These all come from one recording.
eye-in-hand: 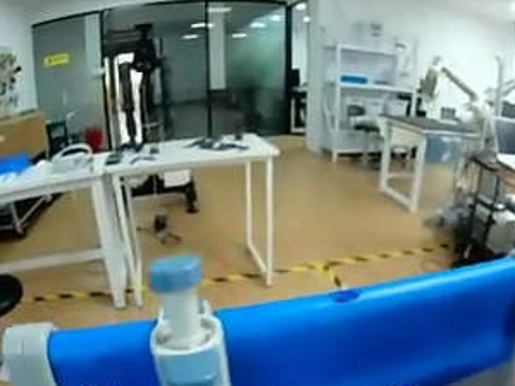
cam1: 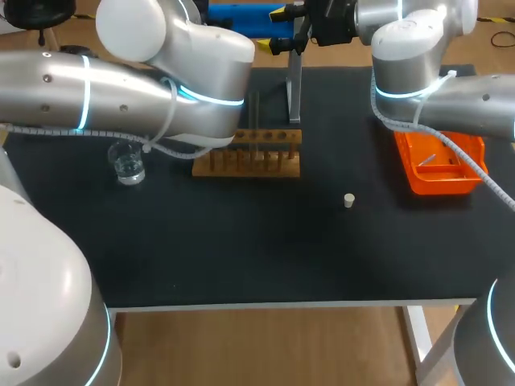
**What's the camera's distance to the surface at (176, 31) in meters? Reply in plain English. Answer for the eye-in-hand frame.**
The distance from the camera to the surface at (176, 31) is 5.07 meters.

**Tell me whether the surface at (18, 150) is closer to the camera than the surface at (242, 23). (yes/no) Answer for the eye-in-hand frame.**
Yes.

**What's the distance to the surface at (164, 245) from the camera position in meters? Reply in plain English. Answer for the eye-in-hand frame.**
The camera depth at the surface at (164, 245) is 2.42 meters.

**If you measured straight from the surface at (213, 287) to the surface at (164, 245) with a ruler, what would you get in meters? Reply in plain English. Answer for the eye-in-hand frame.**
The surface at (164, 245) lies at a distance from the surface at (213, 287) of about 0.63 meters.

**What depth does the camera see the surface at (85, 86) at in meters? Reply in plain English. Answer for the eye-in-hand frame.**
In camera coordinates, the surface at (85, 86) has a depth of 4.97 meters.

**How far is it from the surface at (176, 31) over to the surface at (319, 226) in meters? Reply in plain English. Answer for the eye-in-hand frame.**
A string stretched from the surface at (176, 31) to the surface at (319, 226) would measure 3.99 meters.

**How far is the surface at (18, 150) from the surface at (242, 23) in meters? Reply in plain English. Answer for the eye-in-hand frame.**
Between the surface at (18, 150) and the surface at (242, 23), the distance is 3.93 meters.

